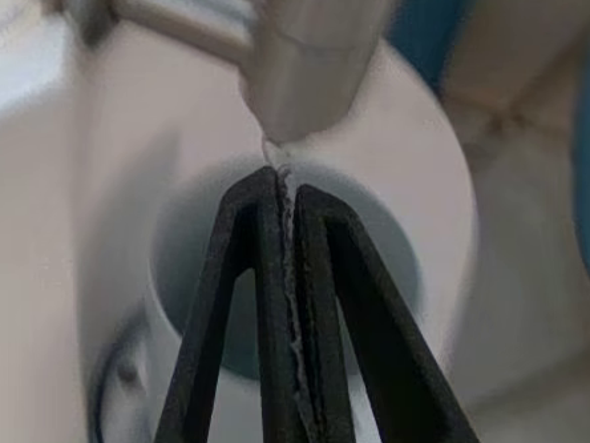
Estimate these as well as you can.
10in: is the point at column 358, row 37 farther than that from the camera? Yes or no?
No.
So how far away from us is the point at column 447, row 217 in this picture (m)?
0.484m.
